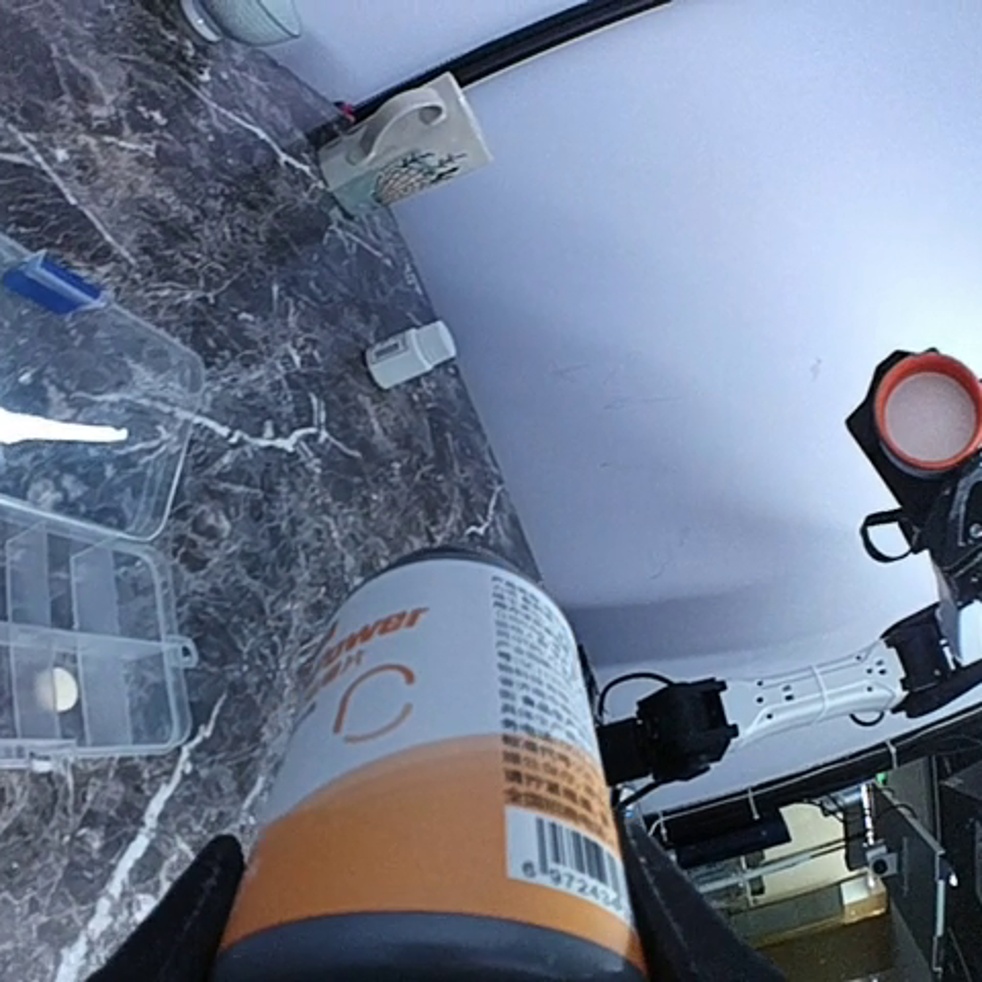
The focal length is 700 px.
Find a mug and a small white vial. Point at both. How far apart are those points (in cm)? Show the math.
Mug: at (422, 142), depth ~ 53.7 cm
Small white vial: at (418, 348), depth ~ 49.3 cm
Difference in the image plane ~ 19.0 cm
Depth difference = 53.7 - 49.3 = 4.4 cm
Distance = sqrt(difference in the image plane**2 + depth difference**2) = sqrt(19.0**2 + 4.4**2) = 19.5 cm
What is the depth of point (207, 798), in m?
0.216
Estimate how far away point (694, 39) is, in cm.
68.4
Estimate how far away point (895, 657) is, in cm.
56.2
